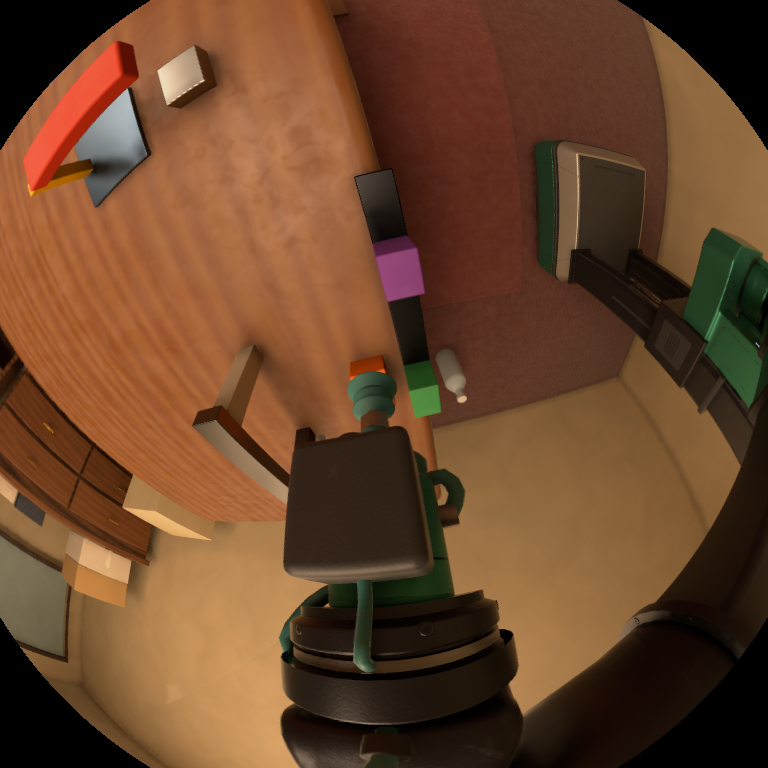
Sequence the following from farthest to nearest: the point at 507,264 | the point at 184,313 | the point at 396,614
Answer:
the point at 507,264 > the point at 184,313 > the point at 396,614

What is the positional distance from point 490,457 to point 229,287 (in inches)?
62.68

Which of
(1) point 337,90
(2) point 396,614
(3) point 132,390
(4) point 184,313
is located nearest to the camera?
(2) point 396,614

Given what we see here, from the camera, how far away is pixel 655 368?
1.177 meters

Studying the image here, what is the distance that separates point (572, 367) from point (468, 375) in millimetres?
782

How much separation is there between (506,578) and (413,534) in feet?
4.836

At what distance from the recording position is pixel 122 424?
0.447 metres

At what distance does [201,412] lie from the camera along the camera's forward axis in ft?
0.816

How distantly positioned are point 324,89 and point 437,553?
0.355 meters

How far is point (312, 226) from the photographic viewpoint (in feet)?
0.838

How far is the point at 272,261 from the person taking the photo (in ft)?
0.909

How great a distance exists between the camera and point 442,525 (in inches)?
3.15

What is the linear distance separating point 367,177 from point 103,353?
0.541 meters

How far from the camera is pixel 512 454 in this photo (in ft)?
4.879

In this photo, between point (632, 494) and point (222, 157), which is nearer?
point (222, 157)

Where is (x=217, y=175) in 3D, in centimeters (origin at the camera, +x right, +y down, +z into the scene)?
(-18.0, -22.6, 19.1)

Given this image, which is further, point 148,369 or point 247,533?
point 247,533

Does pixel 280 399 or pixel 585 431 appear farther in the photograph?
pixel 585 431

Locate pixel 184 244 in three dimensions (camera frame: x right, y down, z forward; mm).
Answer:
(-244, -171, 237)

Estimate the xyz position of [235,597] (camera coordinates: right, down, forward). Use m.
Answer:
(-0.930, 1.337, 1.140)

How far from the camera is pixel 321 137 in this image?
0.186 metres

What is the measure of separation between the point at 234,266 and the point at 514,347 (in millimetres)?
1385

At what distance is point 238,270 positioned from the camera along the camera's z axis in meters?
0.277
